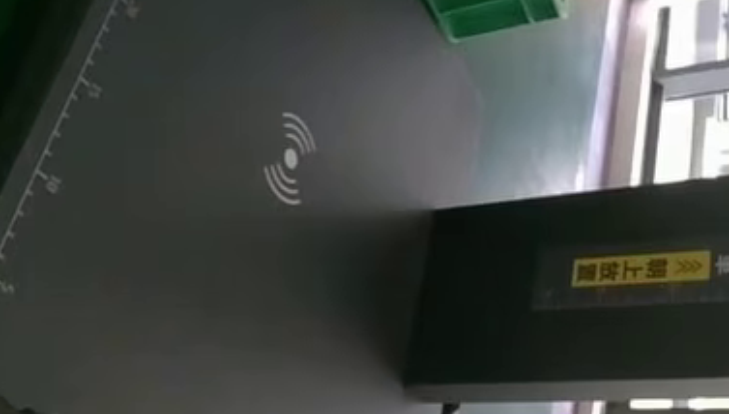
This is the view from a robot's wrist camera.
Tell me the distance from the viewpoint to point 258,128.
44.5 cm
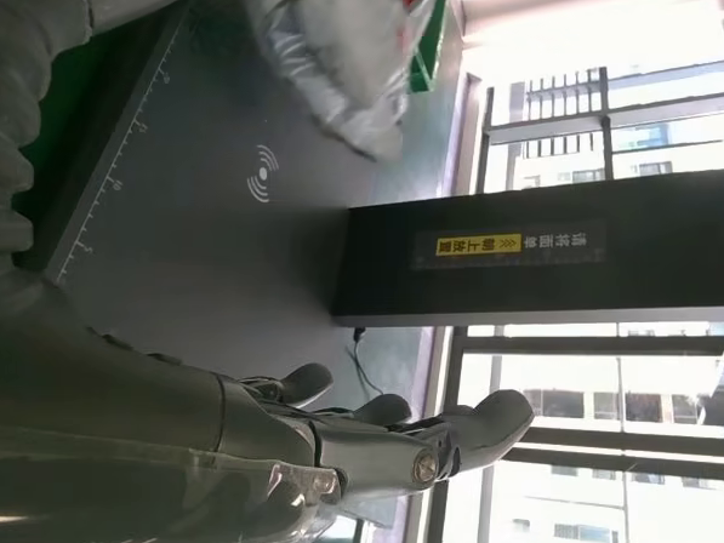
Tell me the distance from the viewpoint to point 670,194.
44.1 cm
